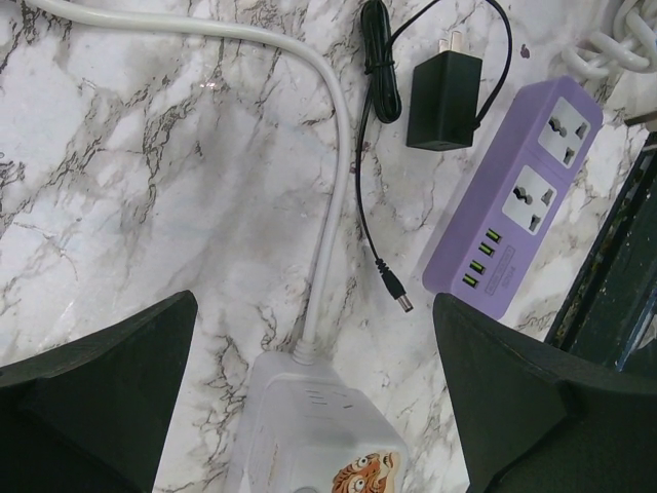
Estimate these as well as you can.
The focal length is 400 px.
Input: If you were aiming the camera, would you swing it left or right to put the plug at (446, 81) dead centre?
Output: right
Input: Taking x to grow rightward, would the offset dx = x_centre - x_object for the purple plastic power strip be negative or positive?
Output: negative
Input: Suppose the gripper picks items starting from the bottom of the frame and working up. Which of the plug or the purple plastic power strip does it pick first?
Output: the purple plastic power strip
